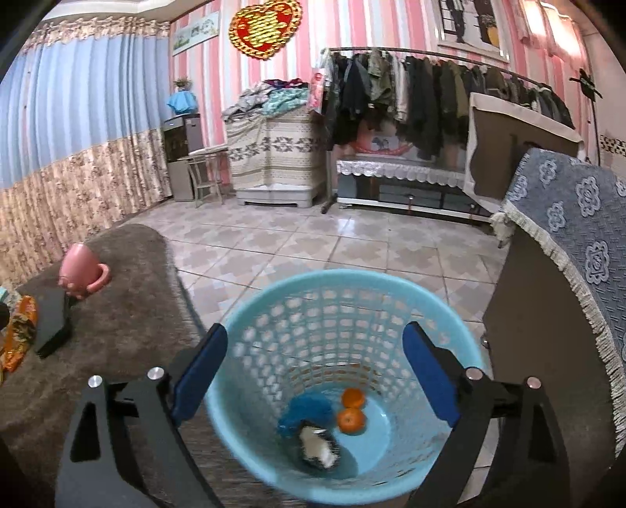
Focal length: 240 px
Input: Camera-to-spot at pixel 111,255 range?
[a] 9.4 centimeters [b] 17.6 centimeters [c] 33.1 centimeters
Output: [c]
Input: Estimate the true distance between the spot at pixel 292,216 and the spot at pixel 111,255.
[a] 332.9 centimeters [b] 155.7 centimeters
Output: [b]
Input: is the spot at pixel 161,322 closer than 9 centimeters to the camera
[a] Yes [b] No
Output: [b]
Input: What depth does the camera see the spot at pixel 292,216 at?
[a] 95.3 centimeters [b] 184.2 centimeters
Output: [b]
